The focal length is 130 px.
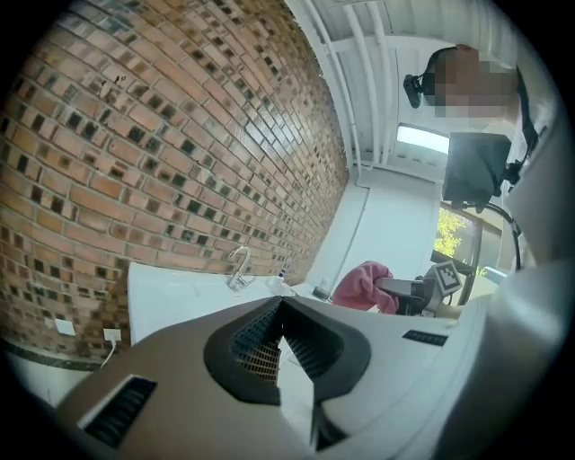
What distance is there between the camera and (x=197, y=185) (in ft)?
1.509

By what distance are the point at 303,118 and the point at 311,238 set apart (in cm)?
115.6

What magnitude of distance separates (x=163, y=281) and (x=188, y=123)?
60.4cm

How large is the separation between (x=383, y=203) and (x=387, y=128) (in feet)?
3.252

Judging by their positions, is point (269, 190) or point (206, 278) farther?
point (269, 190)

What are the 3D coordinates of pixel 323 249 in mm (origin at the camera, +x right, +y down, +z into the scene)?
(557, 295, 1849)

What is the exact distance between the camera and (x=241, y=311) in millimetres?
79

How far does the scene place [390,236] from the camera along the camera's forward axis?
1.502 m

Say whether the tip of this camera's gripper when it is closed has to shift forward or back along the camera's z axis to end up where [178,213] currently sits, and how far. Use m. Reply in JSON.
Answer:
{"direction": "forward", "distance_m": 0.328}

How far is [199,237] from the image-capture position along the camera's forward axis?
0.538 m

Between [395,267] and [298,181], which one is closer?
[298,181]

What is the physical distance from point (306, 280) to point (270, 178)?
1539mm

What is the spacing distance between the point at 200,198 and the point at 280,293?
0.785m

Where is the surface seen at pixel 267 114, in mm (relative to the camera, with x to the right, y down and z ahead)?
(-86, -575, 558)

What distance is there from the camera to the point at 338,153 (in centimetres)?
135.4

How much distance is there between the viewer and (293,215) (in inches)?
41.72

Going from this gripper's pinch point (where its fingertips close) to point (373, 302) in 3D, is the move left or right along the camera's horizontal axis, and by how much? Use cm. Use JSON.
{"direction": "right", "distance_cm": 17.0}

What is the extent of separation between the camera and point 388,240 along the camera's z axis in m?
1.499

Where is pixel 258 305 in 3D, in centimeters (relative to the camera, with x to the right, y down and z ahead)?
(-1.9, 5.7, 9.1)

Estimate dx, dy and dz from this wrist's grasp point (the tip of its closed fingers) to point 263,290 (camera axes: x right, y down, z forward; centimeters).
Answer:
(-15.3, 38.3, 78.1)

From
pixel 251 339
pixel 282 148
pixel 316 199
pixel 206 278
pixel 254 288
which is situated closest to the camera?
pixel 251 339

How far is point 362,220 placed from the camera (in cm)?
172.1

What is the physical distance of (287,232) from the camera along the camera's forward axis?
1.089 meters

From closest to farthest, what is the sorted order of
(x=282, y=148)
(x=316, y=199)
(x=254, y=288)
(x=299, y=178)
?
1. (x=282, y=148)
2. (x=254, y=288)
3. (x=299, y=178)
4. (x=316, y=199)

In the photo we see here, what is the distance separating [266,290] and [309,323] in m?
0.943

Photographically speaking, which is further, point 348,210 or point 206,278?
point 348,210

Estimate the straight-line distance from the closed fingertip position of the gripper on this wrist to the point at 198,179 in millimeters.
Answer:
543
